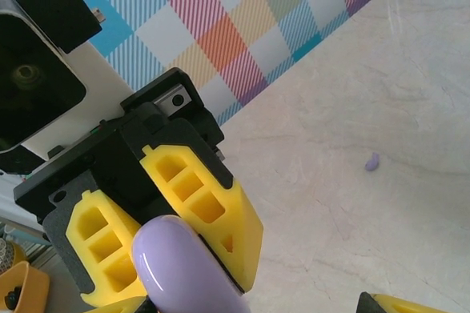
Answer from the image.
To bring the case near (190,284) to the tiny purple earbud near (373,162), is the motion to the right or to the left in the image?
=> Right.
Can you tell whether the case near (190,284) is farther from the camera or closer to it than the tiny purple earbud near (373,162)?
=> Closer.
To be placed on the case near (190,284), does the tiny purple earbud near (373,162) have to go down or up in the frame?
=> Down.
